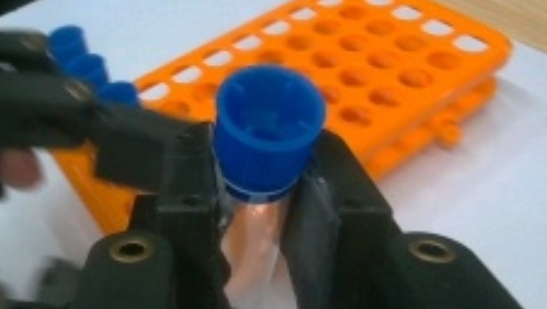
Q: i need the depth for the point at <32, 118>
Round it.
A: 12 centimeters
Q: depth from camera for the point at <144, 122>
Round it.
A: 13 centimeters
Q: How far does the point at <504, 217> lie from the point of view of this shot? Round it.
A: 29 centimeters
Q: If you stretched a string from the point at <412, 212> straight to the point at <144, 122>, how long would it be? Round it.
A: 20 centimeters
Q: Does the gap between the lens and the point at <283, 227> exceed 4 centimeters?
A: Yep
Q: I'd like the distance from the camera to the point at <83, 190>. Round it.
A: 25 centimeters
